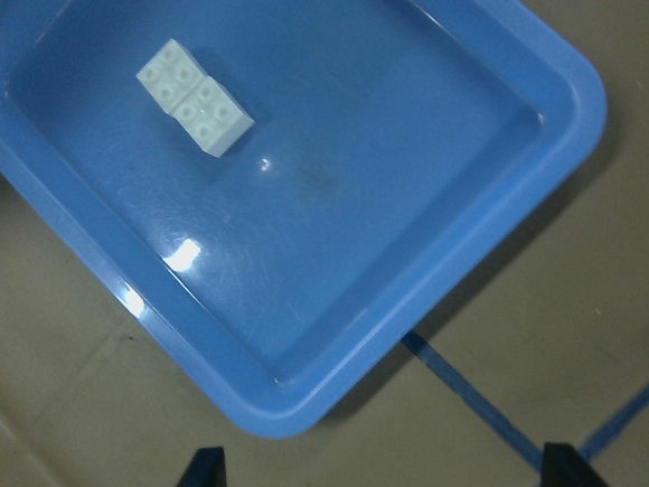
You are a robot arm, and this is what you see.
Quick one: gripper-relative move to the blue tray at <419, 123>, all three components? Don't use digits. Answer: Right: one inch, up: five inches, forward: six inches
